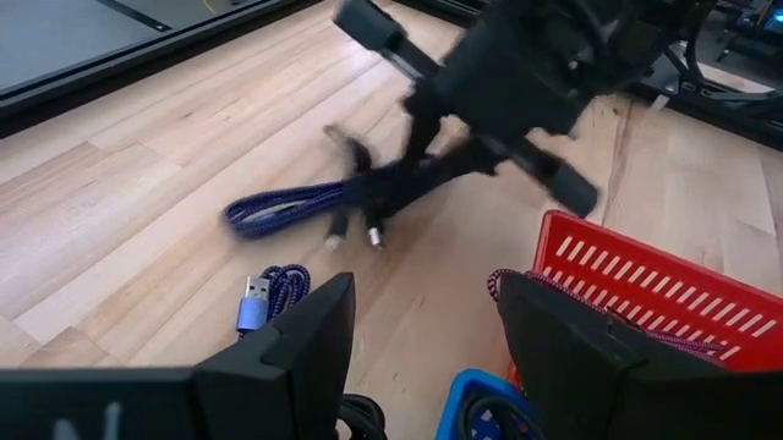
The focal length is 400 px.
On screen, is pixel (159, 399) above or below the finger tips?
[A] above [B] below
B
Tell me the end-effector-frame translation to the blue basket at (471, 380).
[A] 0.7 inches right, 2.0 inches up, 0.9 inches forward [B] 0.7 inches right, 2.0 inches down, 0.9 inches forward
B
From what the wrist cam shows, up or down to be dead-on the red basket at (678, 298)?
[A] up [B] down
B
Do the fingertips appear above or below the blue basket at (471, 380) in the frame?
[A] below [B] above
B
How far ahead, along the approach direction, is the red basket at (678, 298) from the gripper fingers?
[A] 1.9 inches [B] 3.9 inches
B
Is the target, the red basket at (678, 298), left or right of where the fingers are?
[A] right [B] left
A
